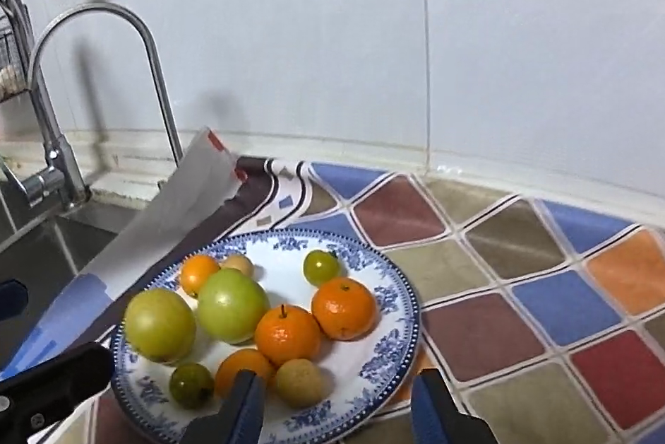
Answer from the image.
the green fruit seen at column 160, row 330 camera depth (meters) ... 0.255
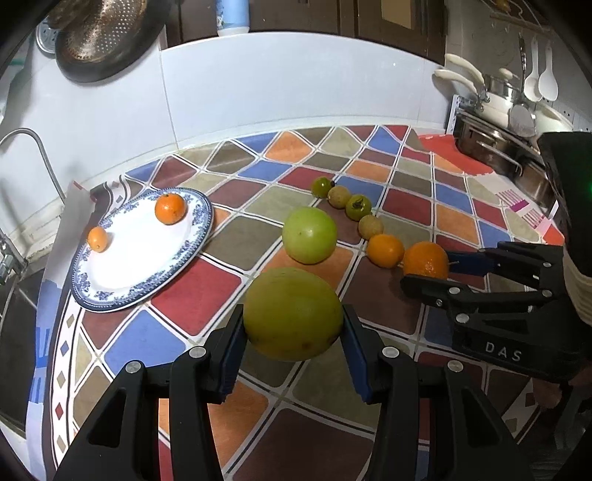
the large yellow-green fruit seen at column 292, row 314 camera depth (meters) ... 0.091
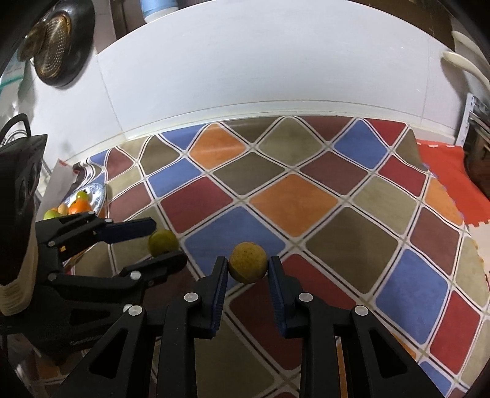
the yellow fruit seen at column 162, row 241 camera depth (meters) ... 0.143
